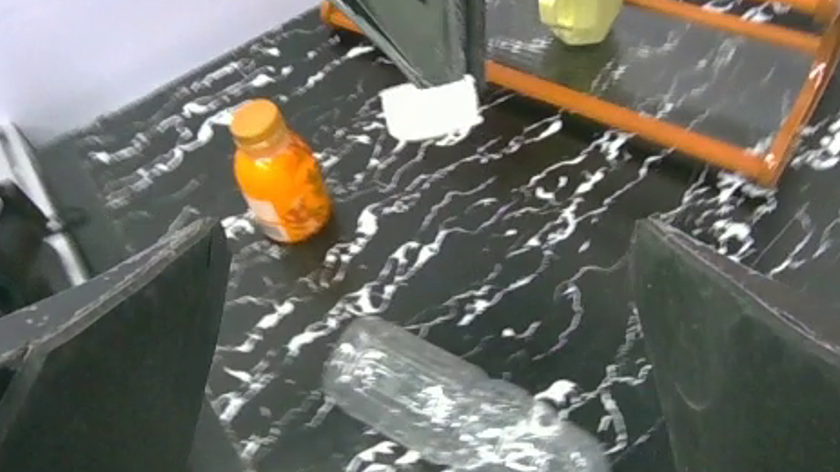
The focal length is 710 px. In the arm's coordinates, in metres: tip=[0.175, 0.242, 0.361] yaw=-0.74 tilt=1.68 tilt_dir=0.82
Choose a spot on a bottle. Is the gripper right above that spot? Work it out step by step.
Bottle: pixel (534, 463)
Going straight down, the gripper lands: below the picture
Offset right in the picture ≈ 0.025 m
Offset up in the picture ≈ 0.085 m
Picture right, in the arm's axes = (cos(yaw), sin(yaw)) = (cos(-0.74), sin(-0.74)) = (0.738, -0.674)
Picture up, in the arm's axes = (-sin(yaw), cos(yaw)) = (0.674, 0.738)
Move = offset right * picture right + offset up * picture up = 0.025 * (0.738, -0.674) + 0.085 * (0.674, 0.738) = (0.076, 0.046) m
Goal = tip + move = (0.175, 0.242) + (0.076, 0.046) = (0.251, 0.288) m
Length of the move = sqrt(0.076^2 + 0.046^2) = 0.089 m
Lined up (within 0.02 m)? 0.089 >= 0.02, so no
